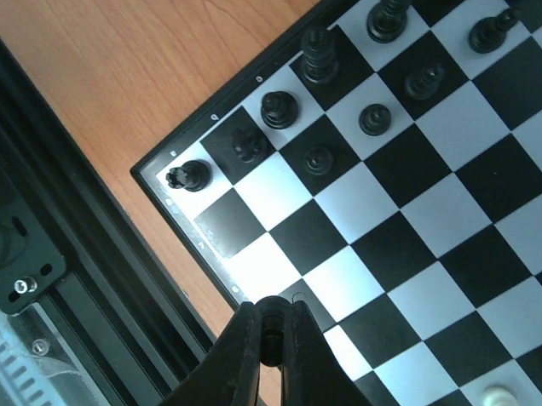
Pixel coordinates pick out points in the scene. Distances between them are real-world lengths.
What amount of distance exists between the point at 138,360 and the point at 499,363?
218 millimetres

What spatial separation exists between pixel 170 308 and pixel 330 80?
183 mm

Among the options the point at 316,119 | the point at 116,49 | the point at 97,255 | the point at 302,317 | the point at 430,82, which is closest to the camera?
the point at 302,317

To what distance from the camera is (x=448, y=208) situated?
0.166 meters

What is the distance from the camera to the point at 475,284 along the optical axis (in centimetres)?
16.8

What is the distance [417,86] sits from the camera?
157 millimetres

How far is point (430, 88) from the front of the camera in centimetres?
15.6

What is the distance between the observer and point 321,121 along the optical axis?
17.3 cm

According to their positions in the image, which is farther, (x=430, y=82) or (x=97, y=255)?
(x=97, y=255)

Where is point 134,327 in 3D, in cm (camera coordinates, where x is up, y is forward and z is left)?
(-8.5, 22.6, 9.3)

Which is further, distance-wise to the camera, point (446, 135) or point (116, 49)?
point (116, 49)

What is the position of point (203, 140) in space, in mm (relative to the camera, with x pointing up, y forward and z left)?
(35, 184, 37)

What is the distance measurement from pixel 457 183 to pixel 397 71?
0.063m

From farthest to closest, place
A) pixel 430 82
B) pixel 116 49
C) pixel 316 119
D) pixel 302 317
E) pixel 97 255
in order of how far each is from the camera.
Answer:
pixel 97 255 > pixel 116 49 > pixel 316 119 > pixel 430 82 > pixel 302 317

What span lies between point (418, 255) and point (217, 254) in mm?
108

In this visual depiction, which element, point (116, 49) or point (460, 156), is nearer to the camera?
point (460, 156)

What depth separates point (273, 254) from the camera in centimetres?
18.5

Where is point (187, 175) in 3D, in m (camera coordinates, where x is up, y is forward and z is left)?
(0.013, 0.164, 0.041)

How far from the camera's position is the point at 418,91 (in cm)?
15.7

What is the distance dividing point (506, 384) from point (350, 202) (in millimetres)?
123

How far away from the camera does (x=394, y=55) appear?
6.42 inches

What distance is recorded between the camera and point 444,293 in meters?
0.171

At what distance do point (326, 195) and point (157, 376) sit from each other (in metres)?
0.171
